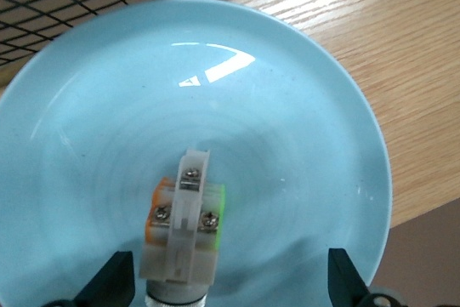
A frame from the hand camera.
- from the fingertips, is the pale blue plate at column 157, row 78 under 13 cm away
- yes
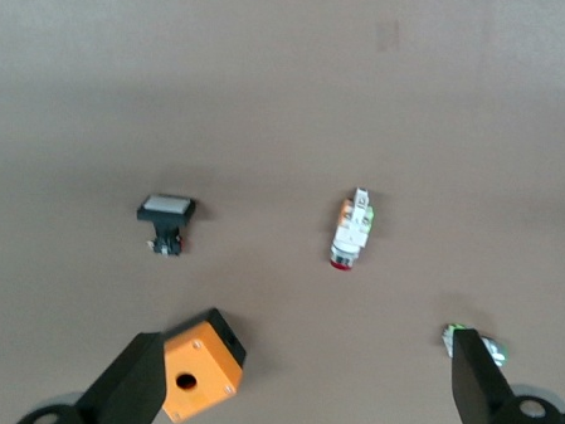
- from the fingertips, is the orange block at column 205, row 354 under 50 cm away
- yes
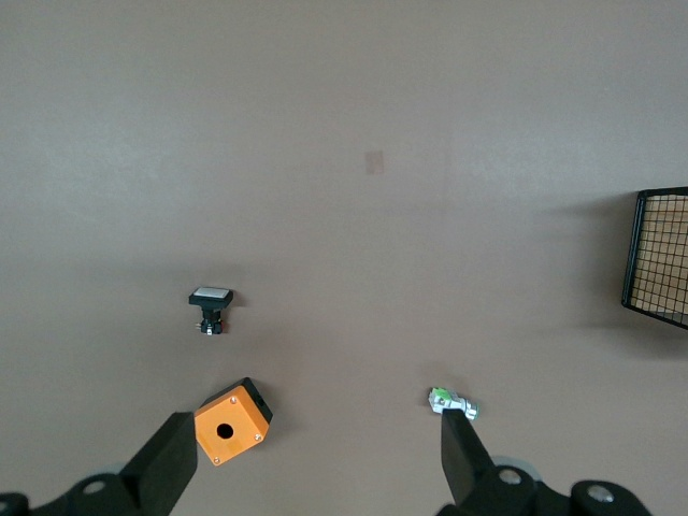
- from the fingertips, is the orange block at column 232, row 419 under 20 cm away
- no
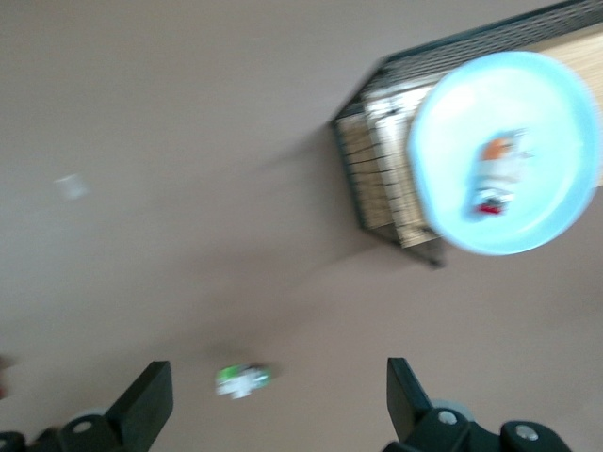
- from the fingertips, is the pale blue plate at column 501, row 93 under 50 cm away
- yes
